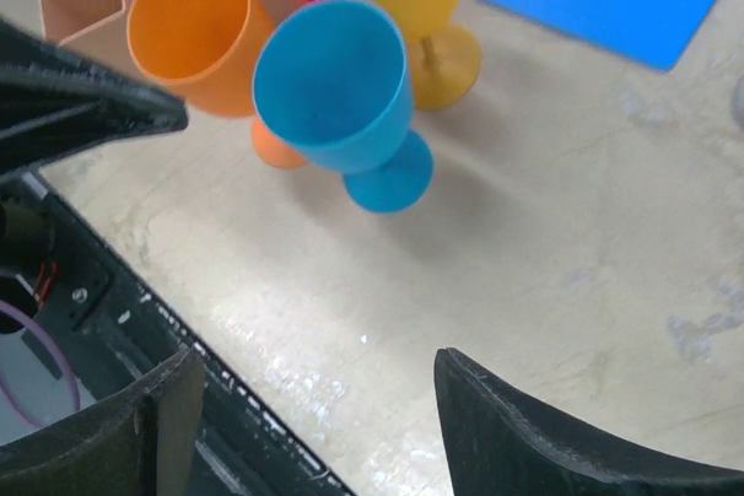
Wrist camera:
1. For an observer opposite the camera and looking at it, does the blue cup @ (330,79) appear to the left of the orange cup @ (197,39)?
yes
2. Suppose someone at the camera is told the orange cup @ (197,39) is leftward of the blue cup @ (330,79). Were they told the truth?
yes
